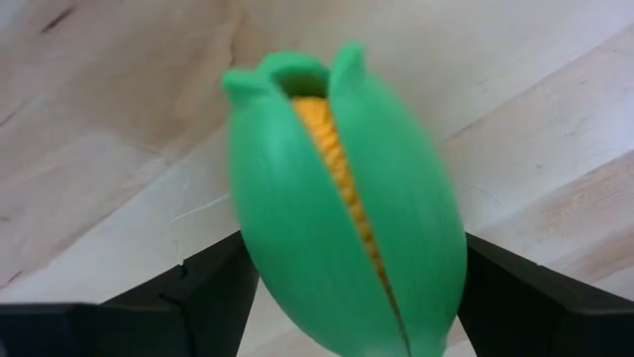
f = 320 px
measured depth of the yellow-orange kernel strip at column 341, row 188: 2.9 inches
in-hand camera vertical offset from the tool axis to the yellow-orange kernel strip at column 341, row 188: up: 1.1 inches
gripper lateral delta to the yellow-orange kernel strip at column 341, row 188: left: 0.2 inches
